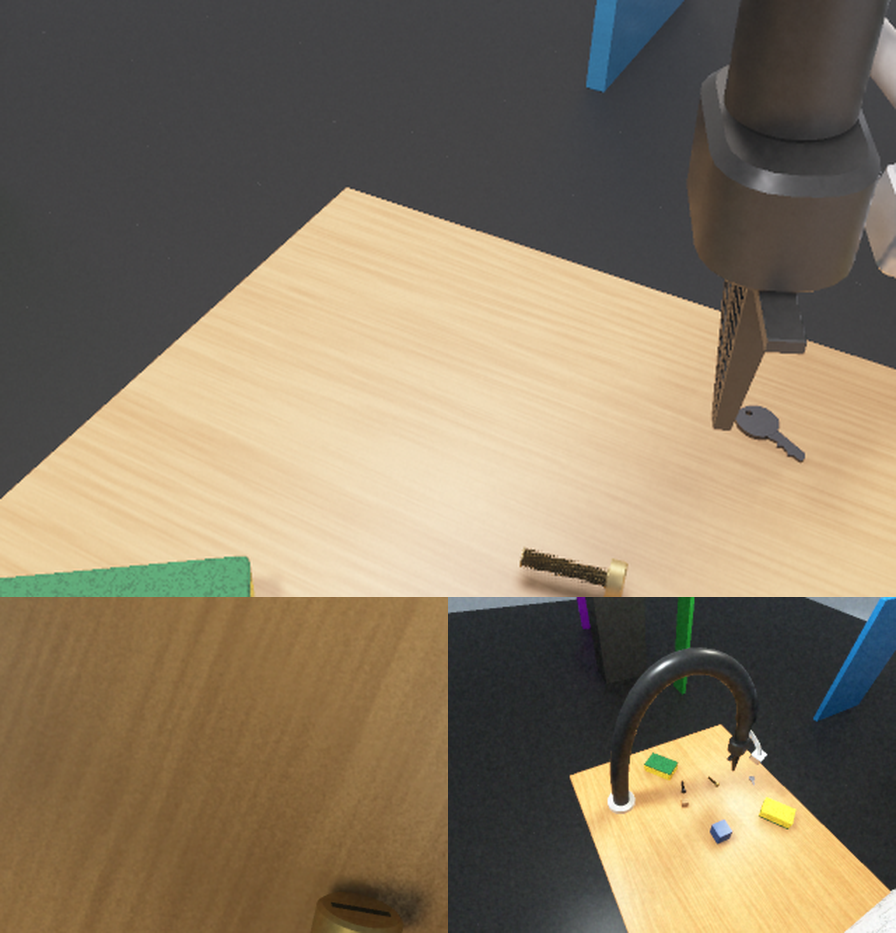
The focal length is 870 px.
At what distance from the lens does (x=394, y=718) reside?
7.42 inches

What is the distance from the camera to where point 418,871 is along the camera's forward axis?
19.8 cm

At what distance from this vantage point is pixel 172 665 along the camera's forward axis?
0.186 m

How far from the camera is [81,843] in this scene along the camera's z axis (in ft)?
0.646

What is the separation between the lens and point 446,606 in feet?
0.597

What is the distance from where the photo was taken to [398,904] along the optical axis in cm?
20.0

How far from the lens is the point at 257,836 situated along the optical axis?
0.196 metres

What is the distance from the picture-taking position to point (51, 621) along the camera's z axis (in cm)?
18.4

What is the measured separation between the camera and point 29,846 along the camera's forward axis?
19.7cm
